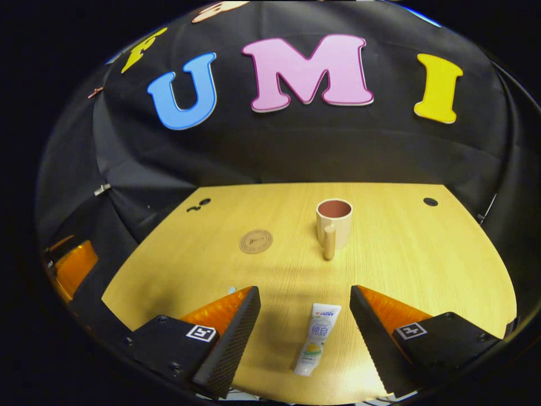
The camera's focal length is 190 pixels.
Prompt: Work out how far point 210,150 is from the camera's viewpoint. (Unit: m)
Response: The estimated depth of point 210,150 from the camera is 0.636 meters.

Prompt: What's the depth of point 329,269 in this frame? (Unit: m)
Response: The camera is separated from point 329,269 by 0.325 meters.

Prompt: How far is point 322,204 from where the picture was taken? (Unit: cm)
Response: The distance from the camera to point 322,204 is 37.6 centimeters.

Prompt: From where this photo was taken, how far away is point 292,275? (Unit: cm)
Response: From where the picture was taken, point 292,275 is about 33.6 centimeters away.

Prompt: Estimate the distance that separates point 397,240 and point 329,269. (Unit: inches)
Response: The segment joining point 397,240 and point 329,269 has a length of 7.1 inches.

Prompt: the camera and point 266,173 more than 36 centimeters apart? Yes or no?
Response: yes

